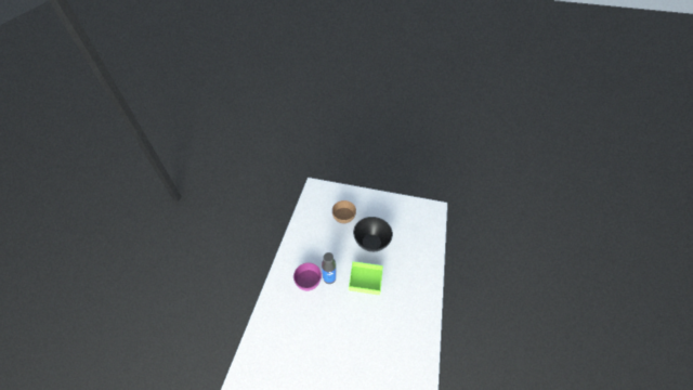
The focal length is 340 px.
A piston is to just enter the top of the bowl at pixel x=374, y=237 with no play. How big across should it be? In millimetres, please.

127

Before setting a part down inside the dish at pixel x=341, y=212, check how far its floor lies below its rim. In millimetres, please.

33

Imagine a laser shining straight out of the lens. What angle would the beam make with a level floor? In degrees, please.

51

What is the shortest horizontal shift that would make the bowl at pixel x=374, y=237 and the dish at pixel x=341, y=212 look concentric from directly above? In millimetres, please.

149

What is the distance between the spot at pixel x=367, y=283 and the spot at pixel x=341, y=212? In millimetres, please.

291

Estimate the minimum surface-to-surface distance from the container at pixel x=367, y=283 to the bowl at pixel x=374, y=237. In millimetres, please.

40

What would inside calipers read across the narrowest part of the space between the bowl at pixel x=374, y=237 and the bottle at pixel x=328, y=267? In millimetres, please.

108

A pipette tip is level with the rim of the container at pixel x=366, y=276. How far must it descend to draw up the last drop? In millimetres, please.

26

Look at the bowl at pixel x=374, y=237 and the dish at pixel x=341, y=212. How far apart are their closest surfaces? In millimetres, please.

40

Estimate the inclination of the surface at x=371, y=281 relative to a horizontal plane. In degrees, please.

0

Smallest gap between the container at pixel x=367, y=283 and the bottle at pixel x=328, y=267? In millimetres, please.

44

